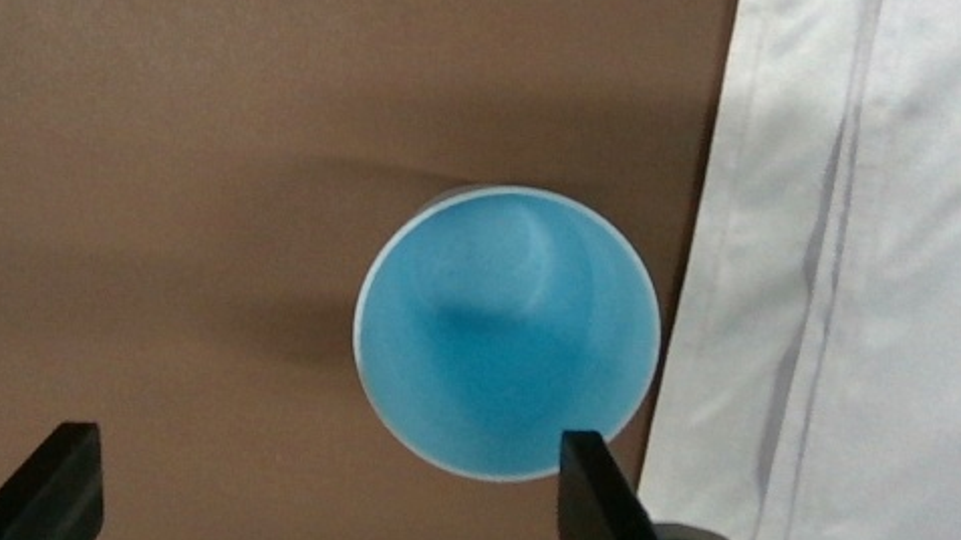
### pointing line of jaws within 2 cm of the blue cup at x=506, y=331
No.

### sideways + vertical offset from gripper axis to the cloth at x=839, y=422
17.4 cm to the right, 3.8 cm down.

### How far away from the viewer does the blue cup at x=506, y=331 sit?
27.7 cm.

